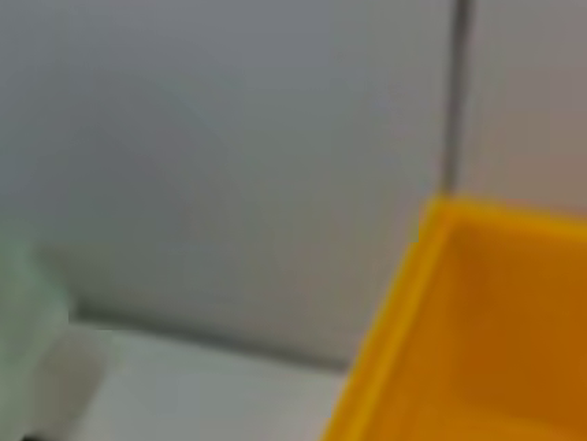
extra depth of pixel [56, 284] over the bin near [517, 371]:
100 mm
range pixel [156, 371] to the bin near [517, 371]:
178 mm
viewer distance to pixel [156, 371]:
426 mm
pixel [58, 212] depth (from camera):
461 mm
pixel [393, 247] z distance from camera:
396 mm
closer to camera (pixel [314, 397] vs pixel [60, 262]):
pixel [314, 397]
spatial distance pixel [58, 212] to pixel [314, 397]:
177 mm
